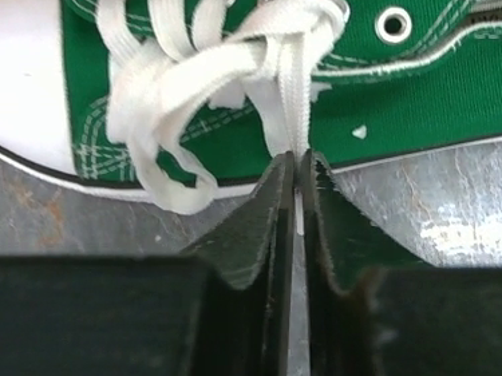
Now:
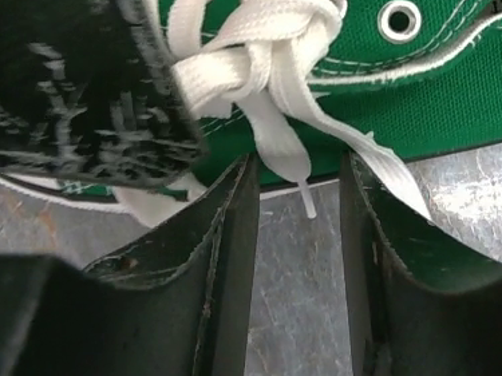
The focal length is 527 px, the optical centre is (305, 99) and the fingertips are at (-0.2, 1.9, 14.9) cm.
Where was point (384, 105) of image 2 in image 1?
[376, 102]
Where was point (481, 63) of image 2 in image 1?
[460, 67]
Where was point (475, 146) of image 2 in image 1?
[454, 143]
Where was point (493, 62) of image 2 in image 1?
[470, 67]
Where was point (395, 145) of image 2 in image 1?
[385, 139]
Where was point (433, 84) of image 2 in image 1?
[418, 84]
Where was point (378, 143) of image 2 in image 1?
[369, 137]
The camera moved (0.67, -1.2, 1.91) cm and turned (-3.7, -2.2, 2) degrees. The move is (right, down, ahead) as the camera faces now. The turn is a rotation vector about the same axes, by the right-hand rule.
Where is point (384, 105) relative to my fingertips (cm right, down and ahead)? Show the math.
Same point in image 1: (376, 102)
Lens distortion: small
Without the rotation = (376, 102) rotated by (3.7, 2.2, -2) degrees = (396, 65)
Parallax in y = 65 - 105 = -40 px
Pixels from centre = 65 - 99 = -34 px
Depth = (focal length * move down - pixels from centre * move ahead) / parallax = (527 * (-1.2) - (-34) * 1.91) / (-40) = (-632.4 - (-64.94)) / (-40) = -567.46 / (-40) = 14.2 cm
Right of the camera = (x - centre x) * depth / focal length = (384 - 305) * 14.2 / 527 = 2.1 cm
Down from the camera = (y - centre y) * depth / focal length = (105 - 99) * 14.2 / 527 = 0.2 cm
Offset = (right, down, depth) - fingertips = (2.1, 0.2, 14.2) - (-0.2, 1.9, 14.9) = (2.3, -1.7, -0.7) cm
Is that point where the fingertips would close? maybe
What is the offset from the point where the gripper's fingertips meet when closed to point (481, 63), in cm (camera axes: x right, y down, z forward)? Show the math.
Same point in image 1: (460, 67)
Lens distortion: small
Without the rotation = (460, 67) rotated by (3.7, 2.2, -2) degrees = (481, 26)
Parallax in y = 26 - 63 = -37 px
Pixels from centre = 26 - 99 = -73 px
Depth = (focal length * move down - pixels from centre * move ahead) / parallax = (527 * (-1.2) - (-73) * 1.91) / (-37) = (-632.4 - (-139.43)) / (-37) = -492.97 / (-37) = 13.3 cm
Right of the camera = (x - centre x) * depth / focal length = (481 - 305) * 13.3 / 527 = 4.4 cm
Down from the camera = (y - centre y) * depth / focal length = (63 - 99) * 13.3 / 527 = -0.9 cm
Offset = (right, down, depth) - fingertips = (4.4, -0.9, 13.3) - (-0.2, 1.9, 14.9) = (4.6, -2.8, -1.6) cm
Is that point where the fingertips would close? no
